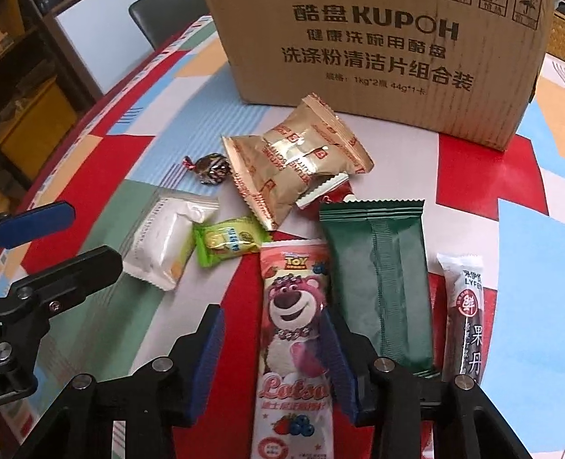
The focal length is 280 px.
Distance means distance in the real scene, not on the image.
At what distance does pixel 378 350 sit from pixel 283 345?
0.04m

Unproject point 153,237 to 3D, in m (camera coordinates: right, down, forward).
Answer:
(-0.074, 0.004, 0.150)

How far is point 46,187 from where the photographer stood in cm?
25.9

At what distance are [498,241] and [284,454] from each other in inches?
6.59

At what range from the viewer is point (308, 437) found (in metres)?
0.10

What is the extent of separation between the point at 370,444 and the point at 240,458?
0.213ft

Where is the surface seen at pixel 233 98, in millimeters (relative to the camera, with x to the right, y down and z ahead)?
(-47, -130, 255)

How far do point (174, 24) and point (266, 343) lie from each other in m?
0.91

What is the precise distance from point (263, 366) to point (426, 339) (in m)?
0.08

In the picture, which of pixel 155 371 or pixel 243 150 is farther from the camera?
pixel 243 150

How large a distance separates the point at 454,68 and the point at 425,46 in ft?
0.08

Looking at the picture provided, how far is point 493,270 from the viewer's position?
12.9cm

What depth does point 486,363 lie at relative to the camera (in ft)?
0.35

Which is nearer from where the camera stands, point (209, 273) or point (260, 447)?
point (260, 447)

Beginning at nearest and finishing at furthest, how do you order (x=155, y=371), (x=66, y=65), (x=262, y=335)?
(x=155, y=371)
(x=262, y=335)
(x=66, y=65)

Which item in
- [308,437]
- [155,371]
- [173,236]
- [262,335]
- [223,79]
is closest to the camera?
[155,371]

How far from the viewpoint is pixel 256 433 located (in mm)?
106

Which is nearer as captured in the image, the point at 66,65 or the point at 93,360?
the point at 93,360

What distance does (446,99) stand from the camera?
155 millimetres

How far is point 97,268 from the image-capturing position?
99 mm

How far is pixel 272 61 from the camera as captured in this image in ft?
0.61

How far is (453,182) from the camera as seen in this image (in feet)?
0.54

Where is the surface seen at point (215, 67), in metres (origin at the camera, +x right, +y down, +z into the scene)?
(-0.082, -0.204, 0.306)
